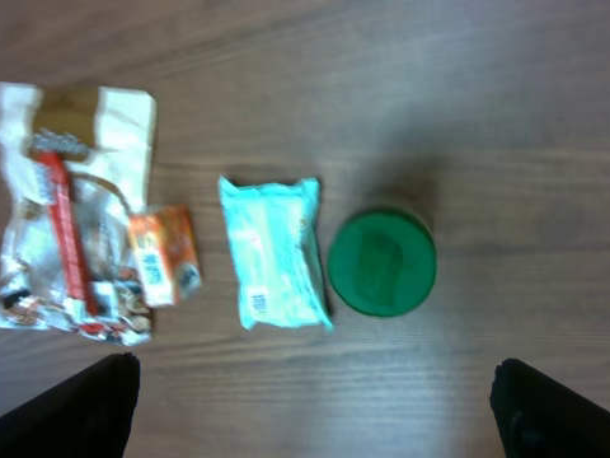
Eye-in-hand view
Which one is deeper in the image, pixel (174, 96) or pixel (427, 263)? Of pixel (427, 263) and pixel (174, 96), the one farther from the camera is pixel (174, 96).
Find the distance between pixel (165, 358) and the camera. As far as I can tell, pixel (165, 358) is 40.4 cm from the camera.
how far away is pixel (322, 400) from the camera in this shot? Along the camera's viewing axis, pixel (322, 400) is 37.3 cm out.
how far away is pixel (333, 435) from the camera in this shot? From the viewpoint of this photo, pixel (333, 435) is 37.9 cm away.
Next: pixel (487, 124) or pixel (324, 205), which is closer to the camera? Between pixel (487, 124) and pixel (324, 205), the lens is nearest to pixel (487, 124).
